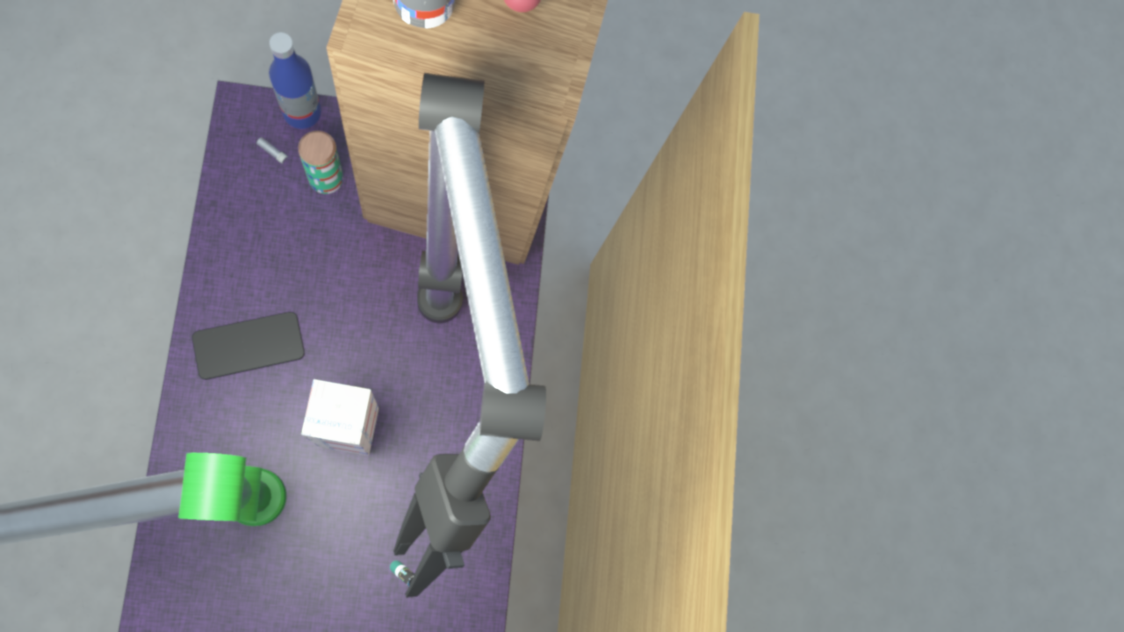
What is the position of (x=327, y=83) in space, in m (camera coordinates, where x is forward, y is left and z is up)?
(2.479, 0.577, 0.573)

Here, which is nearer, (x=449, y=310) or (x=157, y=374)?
(x=449, y=310)

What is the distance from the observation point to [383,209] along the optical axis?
148.0cm

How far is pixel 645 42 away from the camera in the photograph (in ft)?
8.570

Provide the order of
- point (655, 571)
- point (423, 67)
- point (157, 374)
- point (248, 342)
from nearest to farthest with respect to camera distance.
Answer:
1. point (423, 67)
2. point (655, 571)
3. point (248, 342)
4. point (157, 374)

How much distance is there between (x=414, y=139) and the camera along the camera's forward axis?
3.867ft

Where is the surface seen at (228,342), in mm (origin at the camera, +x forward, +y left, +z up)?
(1494, 495, -40)

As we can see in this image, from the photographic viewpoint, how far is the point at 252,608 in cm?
143.0

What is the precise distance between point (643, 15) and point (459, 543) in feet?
6.339

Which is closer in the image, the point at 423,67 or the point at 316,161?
the point at 423,67

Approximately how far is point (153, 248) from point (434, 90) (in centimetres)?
164.5

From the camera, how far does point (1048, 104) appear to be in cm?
272.9

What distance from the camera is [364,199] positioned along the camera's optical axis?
1458 mm

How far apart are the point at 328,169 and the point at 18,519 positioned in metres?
0.616

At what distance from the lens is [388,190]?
4.549 ft

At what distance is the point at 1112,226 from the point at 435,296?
2.074m

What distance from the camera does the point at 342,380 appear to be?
151.2 centimetres

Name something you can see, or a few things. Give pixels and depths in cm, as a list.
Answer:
- battery (272, 150): 155.6 cm
